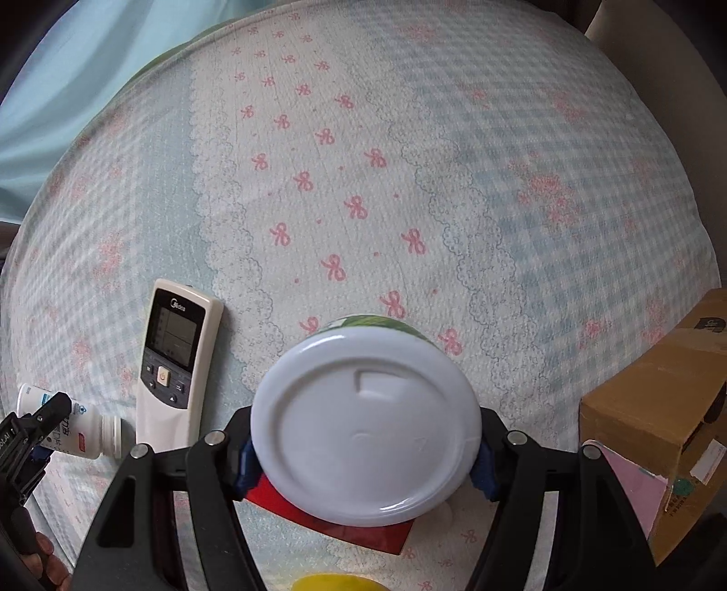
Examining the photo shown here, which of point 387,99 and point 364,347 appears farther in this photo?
point 387,99

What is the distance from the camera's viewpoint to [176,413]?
14.4cm

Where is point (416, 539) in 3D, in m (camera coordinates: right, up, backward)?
(0.038, -0.165, -0.149)

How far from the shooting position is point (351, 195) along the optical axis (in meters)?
0.158

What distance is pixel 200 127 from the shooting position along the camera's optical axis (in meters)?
0.169

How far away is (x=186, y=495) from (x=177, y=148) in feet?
0.961

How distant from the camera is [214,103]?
0.556 feet

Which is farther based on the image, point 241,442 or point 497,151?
point 497,151

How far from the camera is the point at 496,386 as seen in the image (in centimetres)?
14.9

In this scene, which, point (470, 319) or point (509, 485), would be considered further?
point (470, 319)

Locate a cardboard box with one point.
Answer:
[659, 418]

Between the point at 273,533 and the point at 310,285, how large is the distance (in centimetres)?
18.7

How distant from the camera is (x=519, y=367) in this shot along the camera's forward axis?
5.85 inches

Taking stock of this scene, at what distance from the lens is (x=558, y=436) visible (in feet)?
0.480

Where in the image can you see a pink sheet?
(635, 486)

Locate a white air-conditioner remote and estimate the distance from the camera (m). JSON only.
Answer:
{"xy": [177, 364], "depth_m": 0.145}

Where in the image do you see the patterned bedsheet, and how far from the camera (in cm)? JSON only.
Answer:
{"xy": [408, 182], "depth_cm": 15.7}

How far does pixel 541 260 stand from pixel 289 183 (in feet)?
0.550

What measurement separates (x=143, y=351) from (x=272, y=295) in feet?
0.348

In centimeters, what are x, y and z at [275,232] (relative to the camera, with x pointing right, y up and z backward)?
(-5.4, 4.8, -16.0)

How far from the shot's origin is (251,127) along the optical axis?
0.544 feet
